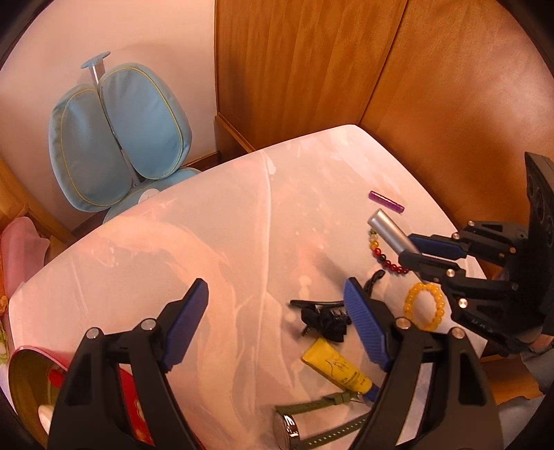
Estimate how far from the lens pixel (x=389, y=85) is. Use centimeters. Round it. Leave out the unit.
29
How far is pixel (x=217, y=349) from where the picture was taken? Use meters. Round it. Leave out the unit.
0.17
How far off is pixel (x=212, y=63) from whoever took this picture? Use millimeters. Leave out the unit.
710
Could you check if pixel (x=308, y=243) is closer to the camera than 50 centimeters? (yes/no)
yes
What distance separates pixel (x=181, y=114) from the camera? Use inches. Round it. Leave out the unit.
20
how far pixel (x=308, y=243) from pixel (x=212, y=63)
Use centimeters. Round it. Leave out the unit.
94
